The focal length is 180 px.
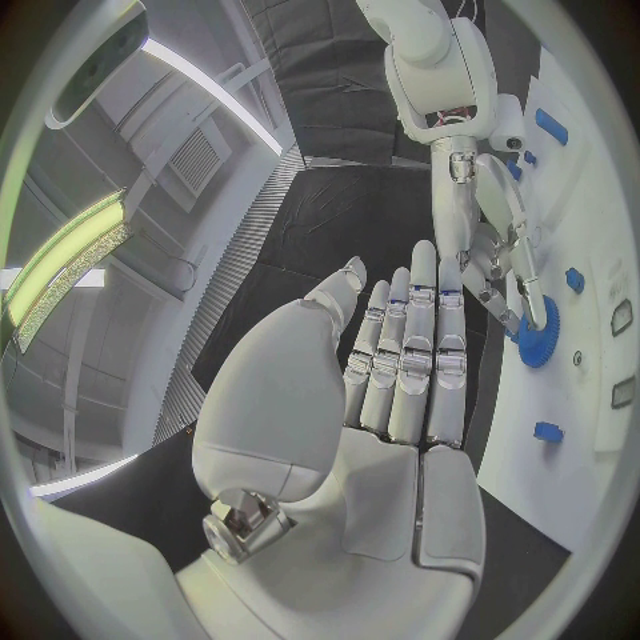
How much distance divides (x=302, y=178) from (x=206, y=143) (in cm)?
133.5

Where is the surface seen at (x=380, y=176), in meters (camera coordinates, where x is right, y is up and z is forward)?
(0.374, 0.756, 1.007)

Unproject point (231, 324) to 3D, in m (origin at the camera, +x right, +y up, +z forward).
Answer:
(-0.551, -0.018, 1.000)

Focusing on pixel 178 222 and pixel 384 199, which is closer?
pixel 384 199

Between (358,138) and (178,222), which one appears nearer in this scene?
(358,138)

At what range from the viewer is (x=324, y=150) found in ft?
3.769

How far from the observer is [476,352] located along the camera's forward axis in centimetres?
57.8

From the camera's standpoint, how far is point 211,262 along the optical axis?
4.529 feet

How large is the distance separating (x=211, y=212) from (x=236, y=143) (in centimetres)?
101.1

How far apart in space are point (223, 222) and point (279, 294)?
111.8cm

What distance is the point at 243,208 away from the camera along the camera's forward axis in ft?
4.808

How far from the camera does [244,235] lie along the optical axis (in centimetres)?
132.5

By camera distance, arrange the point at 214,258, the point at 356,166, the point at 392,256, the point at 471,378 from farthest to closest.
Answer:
1. the point at 214,258
2. the point at 356,166
3. the point at 392,256
4. the point at 471,378

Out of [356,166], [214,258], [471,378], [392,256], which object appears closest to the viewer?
[471,378]

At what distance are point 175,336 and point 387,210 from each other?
1.789 meters

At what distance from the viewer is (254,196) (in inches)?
57.87

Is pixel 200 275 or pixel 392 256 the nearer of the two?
pixel 392 256

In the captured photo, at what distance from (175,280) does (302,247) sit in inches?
56.88

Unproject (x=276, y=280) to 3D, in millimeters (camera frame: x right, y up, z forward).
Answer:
(-266, 184, 1000)

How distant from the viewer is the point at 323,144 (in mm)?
1118

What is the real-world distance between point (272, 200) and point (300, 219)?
45.8 cm

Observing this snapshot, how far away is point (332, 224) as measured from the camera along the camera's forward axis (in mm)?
991

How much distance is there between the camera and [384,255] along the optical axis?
2.712 feet
